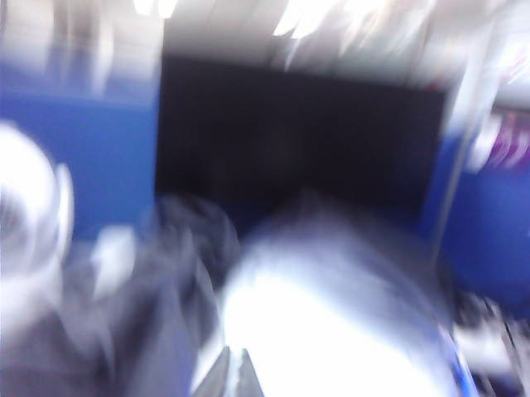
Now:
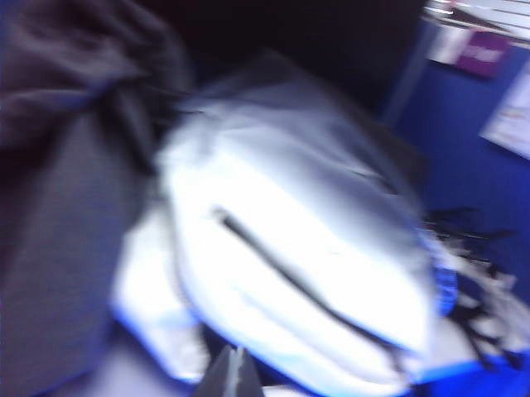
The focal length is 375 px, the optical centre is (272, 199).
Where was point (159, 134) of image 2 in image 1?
[217, 282]
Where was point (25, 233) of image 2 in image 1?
[136, 375]
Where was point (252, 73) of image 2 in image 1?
[284, 217]
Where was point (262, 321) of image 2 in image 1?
out of view
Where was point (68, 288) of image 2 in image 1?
out of view
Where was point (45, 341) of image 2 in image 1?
out of view
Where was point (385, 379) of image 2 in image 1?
out of view
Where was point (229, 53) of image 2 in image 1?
[273, 194]
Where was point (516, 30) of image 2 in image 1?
out of view
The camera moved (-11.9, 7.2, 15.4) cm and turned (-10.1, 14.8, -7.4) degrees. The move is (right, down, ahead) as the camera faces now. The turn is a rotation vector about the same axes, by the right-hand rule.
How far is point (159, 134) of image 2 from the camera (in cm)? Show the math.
Same point in image 1: (217, 282)
Lens distortion: small
Corrected for the turn = (217, 282) rotated by (10.1, -14.8, 7.4) degrees = (107, 203)
Disparity in y = 203 - 134 = 69 px
Pixels from centre = 203 - 199 = 4 px
Depth = (focal length * move down - pixels from centre * move ahead) / disparity = (375 * 7.2 - 4 * 15.4) / 69 = (2700 - 61.6) / 69 = 2638.4 / 69 = 38.2 cm
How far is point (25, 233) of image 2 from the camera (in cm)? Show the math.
Same point in image 1: (136, 375)
Lens distortion: small
Corrected for the turn = (136, 375) rotated by (10.1, -14.8, 7.4) degrees = (6, 292)
Disparity in y = 292 - 233 = 59 px
Pixels from centre = 292 - 199 = 93 px
Depth = (focal length * move down - pixels from centre * move ahead) / disparity = (375 * 7.2 - 93 * 15.4) / 59 = (2700 - 1432.2) / 59 = 1267.8 / 59 = 21.5 cm
